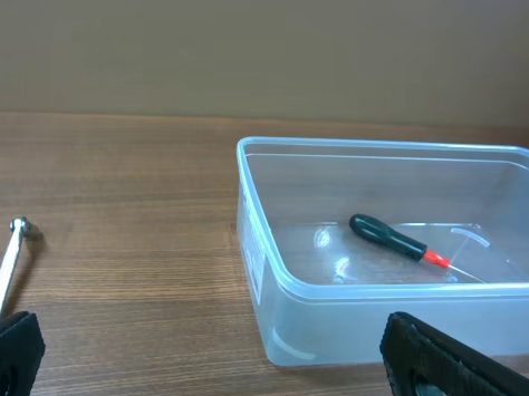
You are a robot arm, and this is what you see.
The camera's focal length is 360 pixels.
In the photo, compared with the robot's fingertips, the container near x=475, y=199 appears higher.
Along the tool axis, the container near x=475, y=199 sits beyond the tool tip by 284 mm.
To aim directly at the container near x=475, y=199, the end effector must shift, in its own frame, down.
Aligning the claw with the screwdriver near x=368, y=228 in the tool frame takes 158 mm to the right and 116 mm down.
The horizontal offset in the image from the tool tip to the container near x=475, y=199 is 285 mm to the right.
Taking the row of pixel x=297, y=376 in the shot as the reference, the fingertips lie above it.
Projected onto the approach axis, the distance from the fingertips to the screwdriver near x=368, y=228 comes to 251 mm.
